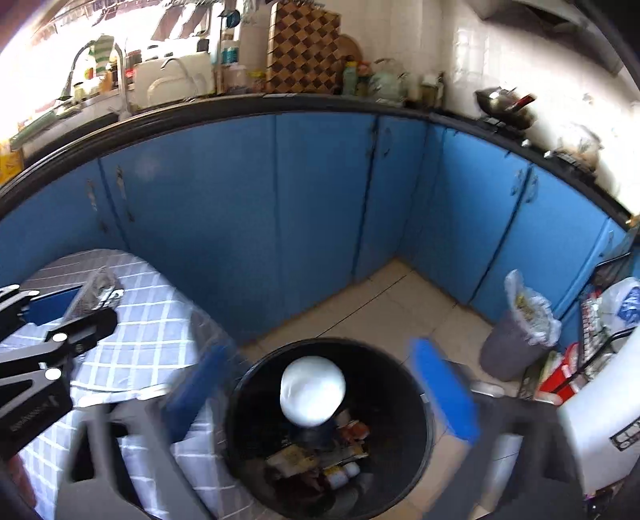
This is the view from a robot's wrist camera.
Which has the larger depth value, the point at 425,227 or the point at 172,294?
The point at 425,227.
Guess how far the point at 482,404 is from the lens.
60mm.
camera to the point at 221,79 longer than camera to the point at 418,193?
No.
